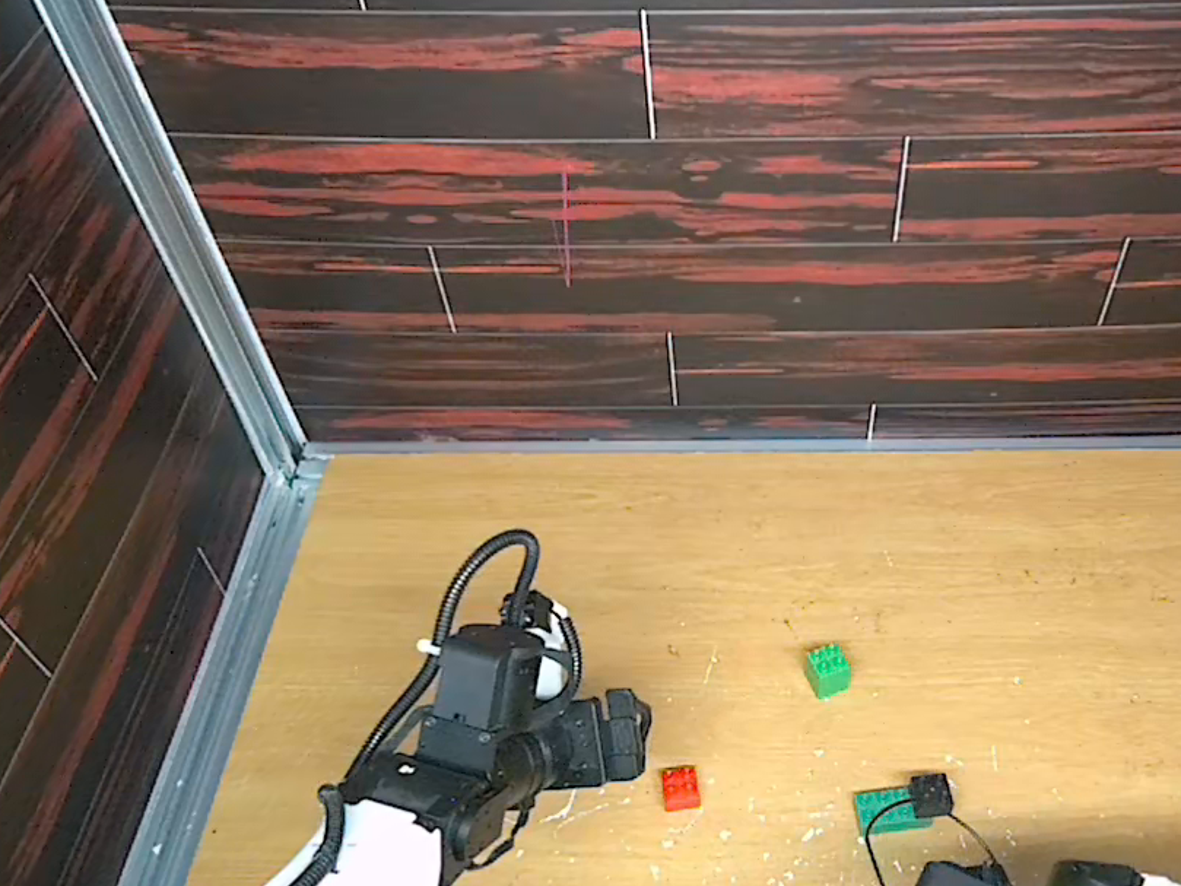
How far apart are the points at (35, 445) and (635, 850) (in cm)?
58.0
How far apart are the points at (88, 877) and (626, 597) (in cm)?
52.8
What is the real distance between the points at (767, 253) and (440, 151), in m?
0.31
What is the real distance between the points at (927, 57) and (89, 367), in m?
0.75
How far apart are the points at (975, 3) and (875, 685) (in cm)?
59.6
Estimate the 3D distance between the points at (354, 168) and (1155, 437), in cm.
88.6
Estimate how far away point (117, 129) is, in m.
0.93
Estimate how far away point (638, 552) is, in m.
1.14
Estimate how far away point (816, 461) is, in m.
1.22
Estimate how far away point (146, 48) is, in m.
0.90
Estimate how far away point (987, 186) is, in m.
0.98
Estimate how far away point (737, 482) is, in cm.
120.1
